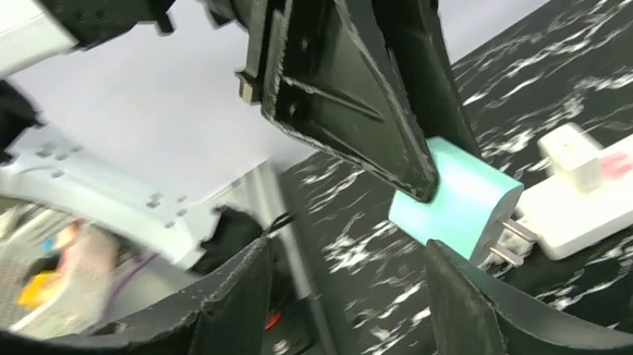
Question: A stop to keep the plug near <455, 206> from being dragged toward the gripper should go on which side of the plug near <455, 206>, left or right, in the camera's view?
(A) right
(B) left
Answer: (B)

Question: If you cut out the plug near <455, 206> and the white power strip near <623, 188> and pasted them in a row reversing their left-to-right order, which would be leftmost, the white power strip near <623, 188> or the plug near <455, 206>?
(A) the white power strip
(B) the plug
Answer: (A)

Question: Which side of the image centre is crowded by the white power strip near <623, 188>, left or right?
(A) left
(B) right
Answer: (B)

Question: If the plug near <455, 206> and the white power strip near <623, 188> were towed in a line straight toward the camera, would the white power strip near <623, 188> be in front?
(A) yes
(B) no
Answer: (B)

